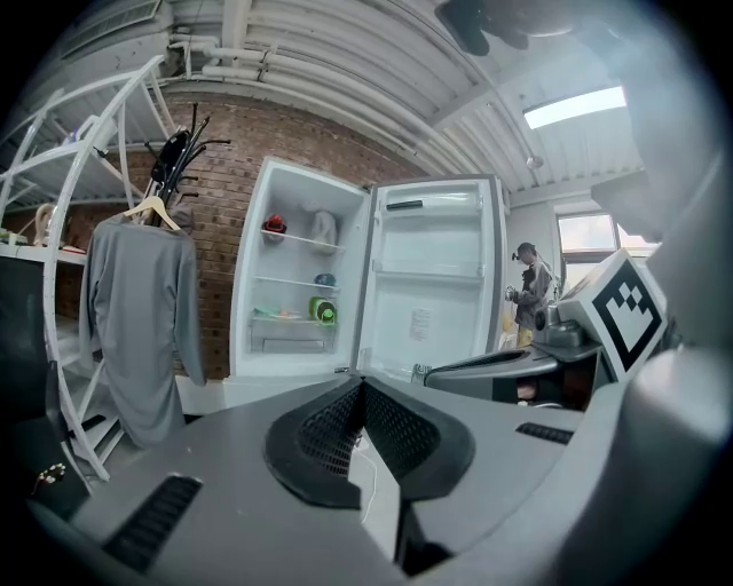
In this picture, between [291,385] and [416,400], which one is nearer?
[416,400]

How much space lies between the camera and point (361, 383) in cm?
10.4

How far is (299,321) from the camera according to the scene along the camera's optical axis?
2.352 feet

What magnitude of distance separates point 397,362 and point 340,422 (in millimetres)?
553

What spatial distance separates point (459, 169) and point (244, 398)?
9.609 ft

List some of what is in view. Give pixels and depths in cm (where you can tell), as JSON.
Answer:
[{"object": "tall white fridge", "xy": [258, 219], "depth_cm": 54.9}, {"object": "red brick wall", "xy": [219, 173]}, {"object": "round green container", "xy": [323, 310], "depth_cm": 79.3}, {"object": "hanger", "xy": [152, 204]}]

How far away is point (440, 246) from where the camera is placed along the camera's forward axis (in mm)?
556

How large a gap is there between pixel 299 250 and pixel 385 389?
1055 millimetres

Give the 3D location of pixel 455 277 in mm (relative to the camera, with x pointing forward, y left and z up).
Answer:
(526, -292, 41)

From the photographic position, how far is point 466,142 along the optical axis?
5.166 feet

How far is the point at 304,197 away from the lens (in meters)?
0.755

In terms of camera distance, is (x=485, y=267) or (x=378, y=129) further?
(x=378, y=129)

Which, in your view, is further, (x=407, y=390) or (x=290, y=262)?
(x=290, y=262)

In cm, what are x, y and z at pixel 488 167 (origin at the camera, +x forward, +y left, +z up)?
(191.5, -181.4, 181.6)

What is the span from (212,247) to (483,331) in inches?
57.69

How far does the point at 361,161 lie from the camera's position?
4.690 feet

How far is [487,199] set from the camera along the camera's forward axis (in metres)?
0.486

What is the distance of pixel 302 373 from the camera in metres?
0.620
